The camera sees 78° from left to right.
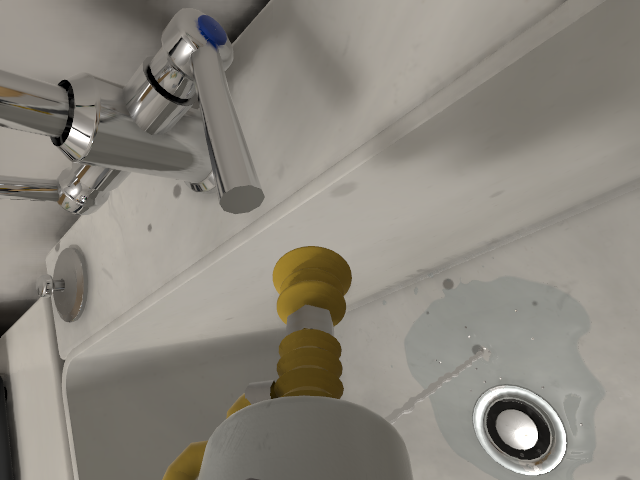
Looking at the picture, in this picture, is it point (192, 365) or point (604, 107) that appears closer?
point (604, 107)

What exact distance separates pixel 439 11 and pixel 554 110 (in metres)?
0.075

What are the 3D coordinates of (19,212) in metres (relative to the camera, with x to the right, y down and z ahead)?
(-0.268, -0.025, 0.352)

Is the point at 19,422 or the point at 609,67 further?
the point at 19,422

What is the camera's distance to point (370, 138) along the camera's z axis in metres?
0.177

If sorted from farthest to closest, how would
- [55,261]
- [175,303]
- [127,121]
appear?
[55,261], [175,303], [127,121]

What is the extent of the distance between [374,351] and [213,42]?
44.0 cm

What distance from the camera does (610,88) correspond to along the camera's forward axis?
18.2cm

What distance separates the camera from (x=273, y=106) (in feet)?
0.697

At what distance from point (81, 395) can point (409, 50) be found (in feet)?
1.331

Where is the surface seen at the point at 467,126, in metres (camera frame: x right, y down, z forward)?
(0.066, -0.050, 0.175)

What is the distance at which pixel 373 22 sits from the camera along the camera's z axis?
0.176 m

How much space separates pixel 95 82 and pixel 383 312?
16.50 inches

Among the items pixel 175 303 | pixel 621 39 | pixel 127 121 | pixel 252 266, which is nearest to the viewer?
pixel 621 39

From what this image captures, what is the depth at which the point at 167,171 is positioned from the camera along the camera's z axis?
0.212m

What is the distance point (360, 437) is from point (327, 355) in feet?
0.095

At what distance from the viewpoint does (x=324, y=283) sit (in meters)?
0.108

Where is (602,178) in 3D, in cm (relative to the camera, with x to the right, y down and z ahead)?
(23.2, -5.0, 32.4)

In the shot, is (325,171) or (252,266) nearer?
(325,171)

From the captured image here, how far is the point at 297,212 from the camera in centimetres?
20.7

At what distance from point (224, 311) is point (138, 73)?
236 millimetres

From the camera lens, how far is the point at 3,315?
1.868ft

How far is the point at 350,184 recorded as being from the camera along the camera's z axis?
0.195 m
